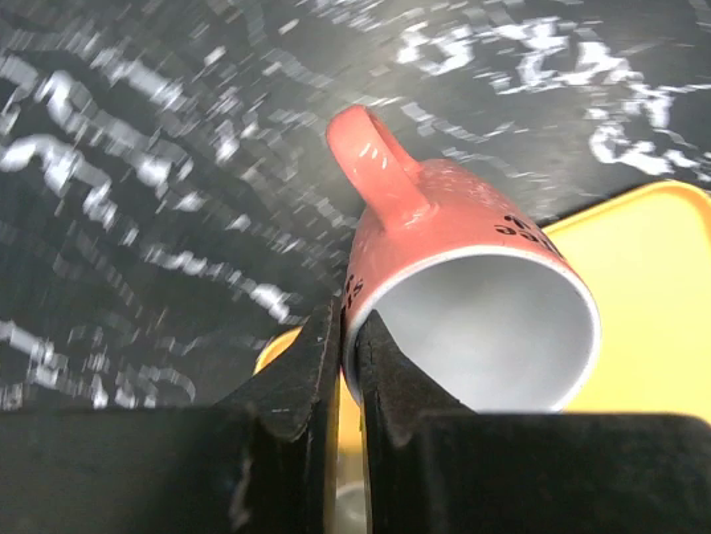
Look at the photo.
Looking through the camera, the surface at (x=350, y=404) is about 34.2 cm away.
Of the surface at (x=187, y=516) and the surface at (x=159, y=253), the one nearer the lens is the surface at (x=187, y=516).
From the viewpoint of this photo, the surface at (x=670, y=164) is 31.8 cm away.
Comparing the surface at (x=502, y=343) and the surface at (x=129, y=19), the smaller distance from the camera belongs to the surface at (x=502, y=343).
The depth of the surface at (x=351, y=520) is 32.5 cm.
